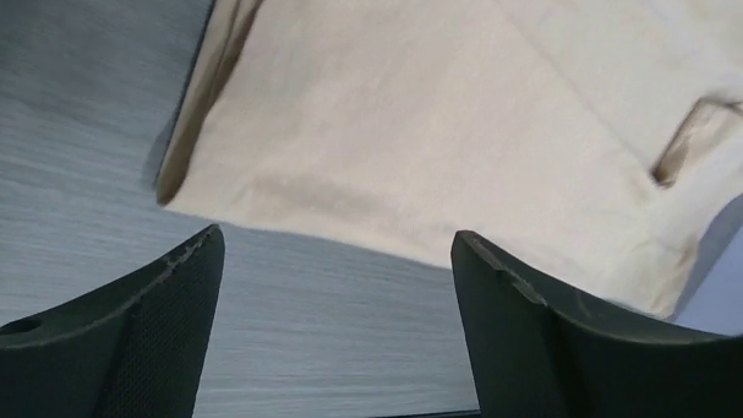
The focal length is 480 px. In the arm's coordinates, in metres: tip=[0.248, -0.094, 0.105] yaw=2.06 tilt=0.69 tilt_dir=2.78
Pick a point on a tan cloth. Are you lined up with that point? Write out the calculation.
Tan cloth: pixel (502, 59)
Spot straight below the gripper: (238, 144)
Error right in the image ≈ 0.163 m
Error up in the image ≈ 0.022 m
Image right, in the arm's axes = (cos(yaw), sin(yaw)) = (cos(2.06), sin(2.06)) = (-0.470, 0.883)
Image up, in the arm's axes = (-sin(yaw), cos(yaw)) = (-0.883, -0.470)
Move = error right * image right + error up * image up = 0.163 * (-0.470, 0.883) + 0.022 * (-0.883, -0.470) = (-0.096, 0.134) m
Goal = tip + move = (0.248, -0.094) + (-0.096, 0.134) = (0.152, 0.040) m
Distance to move = sqrt((-0.096)^2 + 0.134^2) = 0.165 m
Lined up (within 0.02 m)? 0.165 >= 0.02, so no
